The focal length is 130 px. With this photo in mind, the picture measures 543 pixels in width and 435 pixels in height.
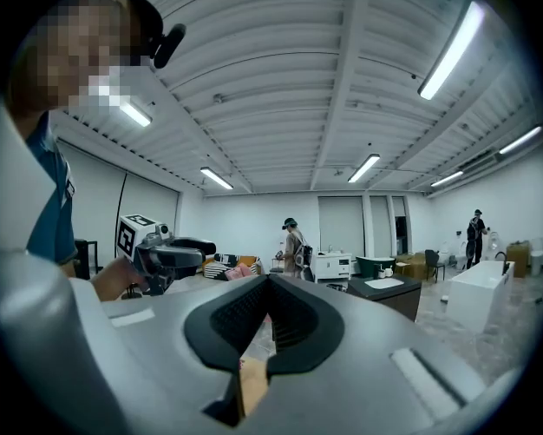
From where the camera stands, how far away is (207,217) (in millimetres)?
4578

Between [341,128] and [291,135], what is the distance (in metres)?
0.80

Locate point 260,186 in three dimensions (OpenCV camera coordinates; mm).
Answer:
(-355, -1023, 4214)

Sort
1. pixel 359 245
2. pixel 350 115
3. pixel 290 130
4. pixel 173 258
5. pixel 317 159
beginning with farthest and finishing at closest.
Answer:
pixel 359 245 > pixel 317 159 > pixel 290 130 > pixel 350 115 > pixel 173 258

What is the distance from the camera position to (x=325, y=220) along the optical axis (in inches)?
157.41

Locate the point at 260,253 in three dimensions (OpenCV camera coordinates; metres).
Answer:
(-0.344, 1.132, 4.092)

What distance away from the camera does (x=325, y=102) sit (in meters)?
1.25

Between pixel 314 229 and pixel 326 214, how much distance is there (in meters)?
0.66

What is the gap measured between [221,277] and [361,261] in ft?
13.22

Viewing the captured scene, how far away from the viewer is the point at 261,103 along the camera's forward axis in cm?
133.5

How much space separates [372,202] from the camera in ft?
12.84

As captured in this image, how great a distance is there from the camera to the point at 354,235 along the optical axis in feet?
12.44

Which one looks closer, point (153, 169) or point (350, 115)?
point (350, 115)

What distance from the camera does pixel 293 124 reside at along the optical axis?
1.69 metres

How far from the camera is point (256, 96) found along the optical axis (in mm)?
1227

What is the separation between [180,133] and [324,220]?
13.834 ft

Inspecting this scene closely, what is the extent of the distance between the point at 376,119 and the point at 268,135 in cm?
169.8

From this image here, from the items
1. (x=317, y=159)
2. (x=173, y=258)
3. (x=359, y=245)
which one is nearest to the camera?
(x=173, y=258)

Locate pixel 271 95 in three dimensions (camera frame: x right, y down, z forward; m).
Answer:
(0.006, -1.442, 1.209)

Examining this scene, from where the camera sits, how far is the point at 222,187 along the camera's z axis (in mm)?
4429

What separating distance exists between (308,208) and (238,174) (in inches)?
92.05

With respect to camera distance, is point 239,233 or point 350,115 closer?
point 350,115

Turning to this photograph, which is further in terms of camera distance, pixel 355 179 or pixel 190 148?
pixel 355 179
